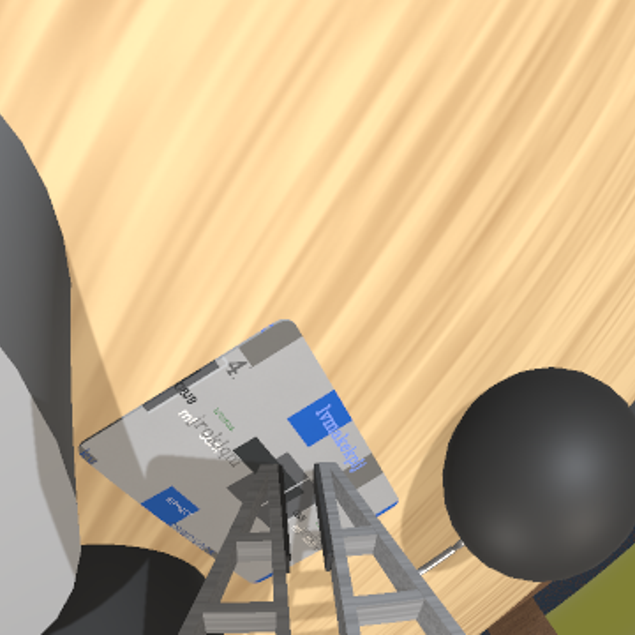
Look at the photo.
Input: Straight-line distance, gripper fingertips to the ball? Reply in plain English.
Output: It measures 5.6 cm.
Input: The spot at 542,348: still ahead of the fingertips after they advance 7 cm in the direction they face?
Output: No.
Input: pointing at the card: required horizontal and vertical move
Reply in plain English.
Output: 1.4 cm left and 0.9 cm up, then it's aligned.
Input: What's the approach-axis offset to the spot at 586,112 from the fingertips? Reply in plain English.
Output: 2.2 cm ahead.
